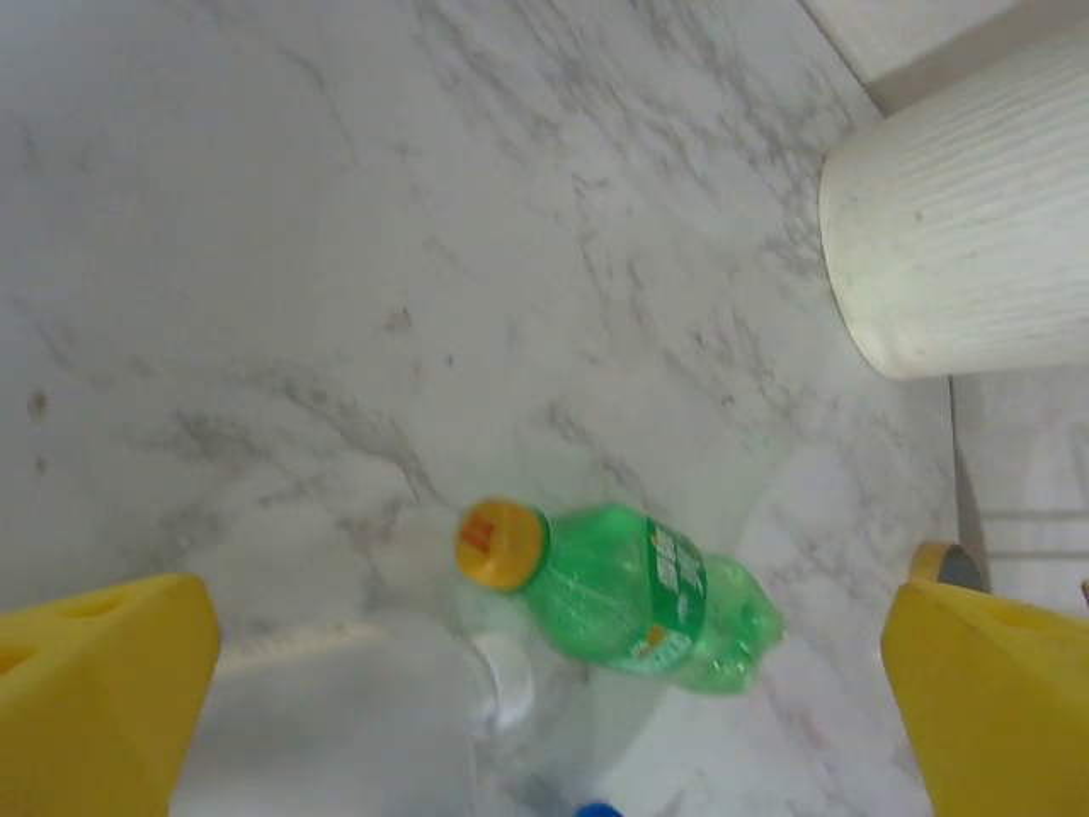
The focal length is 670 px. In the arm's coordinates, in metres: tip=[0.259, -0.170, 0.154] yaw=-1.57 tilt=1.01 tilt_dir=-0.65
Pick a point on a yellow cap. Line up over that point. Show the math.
Yellow cap: pixel (501, 545)
Spot straight below the gripper: (212, 578)
Offset right in the picture ≈ 0.076 m
Offset up in the picture ≈ 0.012 m
Picture right, in the arm's axes = (cos(yaw), sin(yaw)) = (cos(-1.57), sin(-1.57)) = (0.001, -1.000)
Picture up, in the arm's axes = (-sin(yaw), cos(yaw)) = (1.000, 0.001)
Move = offset right × picture right + offset up × picture up = 0.076 × (0.001, -1.000) + 0.012 × (1.000, 0.001) = (0.012, -0.076) m
New position = tip + move = (0.259, -0.170) + (0.012, -0.076) = (0.271, -0.246) m
Distance to move = √(0.012² + (-0.076)²) = 0.077 m
Lined up before moving (within 0.02 m)? 0.077 ≥ 0.02, so no
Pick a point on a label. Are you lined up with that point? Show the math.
Label: pixel (676, 589)
Spot straight below the gripper: (212, 578)
Offset right in the picture ≈ 0.146 m
Offset up in the picture ≈ -0.003 m
Picture right, in the arm's axes = (cos(yaw), sin(yaw)) = (cos(-1.57), sin(-1.57)) = (0.001, -1.000)
Picture up, in the arm's axes = (-sin(yaw), cos(yaw)) = (1.000, 0.001)
Move = offset right × picture right + offset up × picture up = 0.146 × (0.001, -1.000) + (-0.003) × (1.000, 0.001) = (-0.003, -0.146) m
New position = tip + move = (0.259, -0.170) + (-0.003, -0.146) = (0.256, -0.316) m
Distance to move = √((-0.003)² + (-0.146)²) = 0.146 m
Lined up (within 0.02 m)? 0.146 ≥ 0.02, so no
